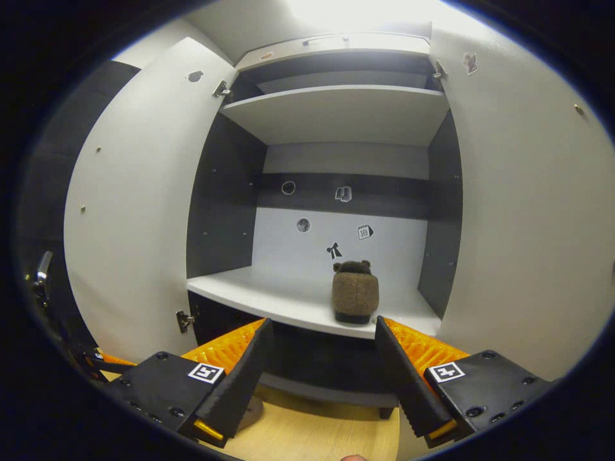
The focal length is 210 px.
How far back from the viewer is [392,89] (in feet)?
0.851

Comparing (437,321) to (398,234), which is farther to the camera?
(398,234)

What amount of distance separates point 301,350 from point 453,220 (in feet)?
1.511

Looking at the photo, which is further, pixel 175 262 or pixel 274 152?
pixel 274 152

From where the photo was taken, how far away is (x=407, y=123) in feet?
1.193

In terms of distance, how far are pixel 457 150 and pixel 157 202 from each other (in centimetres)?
51.7

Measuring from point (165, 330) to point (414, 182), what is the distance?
2.249 ft

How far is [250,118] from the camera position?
41.9cm

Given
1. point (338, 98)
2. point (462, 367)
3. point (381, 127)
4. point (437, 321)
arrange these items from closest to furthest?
point (462, 367), point (437, 321), point (338, 98), point (381, 127)

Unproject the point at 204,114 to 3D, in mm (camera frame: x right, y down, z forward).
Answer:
(-227, -279, 330)

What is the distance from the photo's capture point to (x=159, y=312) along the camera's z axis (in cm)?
28.0

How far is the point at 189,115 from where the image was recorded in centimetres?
29.7

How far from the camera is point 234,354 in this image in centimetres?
9.1

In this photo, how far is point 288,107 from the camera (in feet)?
1.214

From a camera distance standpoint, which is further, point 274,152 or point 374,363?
point 274,152

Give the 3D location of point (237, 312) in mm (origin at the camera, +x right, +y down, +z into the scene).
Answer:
(-203, 259, 517)

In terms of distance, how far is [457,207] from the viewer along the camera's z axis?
0.267m

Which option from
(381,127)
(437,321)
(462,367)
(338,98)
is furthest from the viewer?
(381,127)

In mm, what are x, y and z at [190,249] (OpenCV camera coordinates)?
(-241, 42, 372)

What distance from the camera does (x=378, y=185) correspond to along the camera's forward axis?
0.492 m

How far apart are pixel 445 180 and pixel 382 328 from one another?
1.146 ft

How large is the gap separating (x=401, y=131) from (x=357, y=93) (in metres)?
0.174

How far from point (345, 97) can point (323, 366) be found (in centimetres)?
63.5
